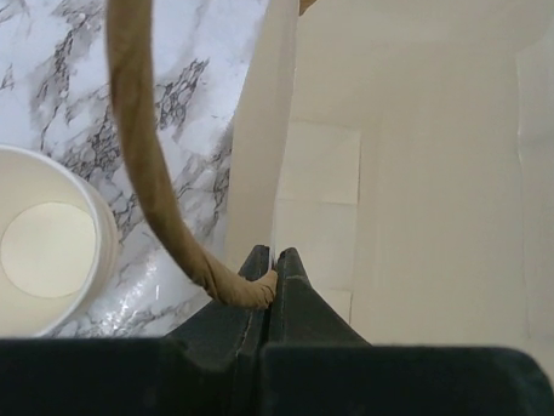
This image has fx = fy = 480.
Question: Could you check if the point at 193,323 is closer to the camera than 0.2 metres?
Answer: Yes

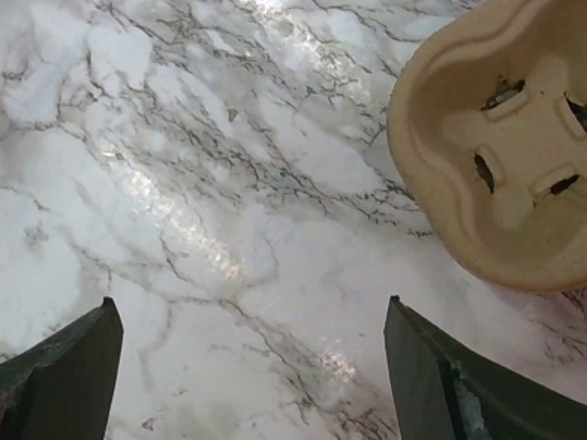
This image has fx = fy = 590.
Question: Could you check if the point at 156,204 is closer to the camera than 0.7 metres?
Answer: Yes

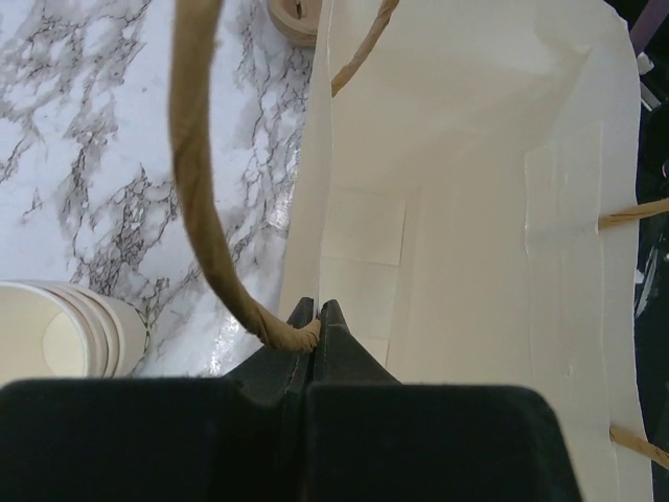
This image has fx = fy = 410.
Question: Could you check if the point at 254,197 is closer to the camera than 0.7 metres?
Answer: Yes

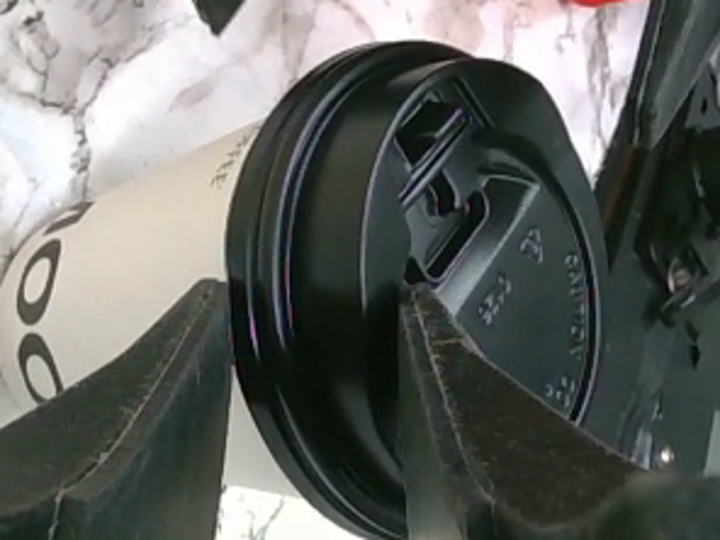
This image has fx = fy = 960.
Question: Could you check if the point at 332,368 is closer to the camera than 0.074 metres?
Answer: No

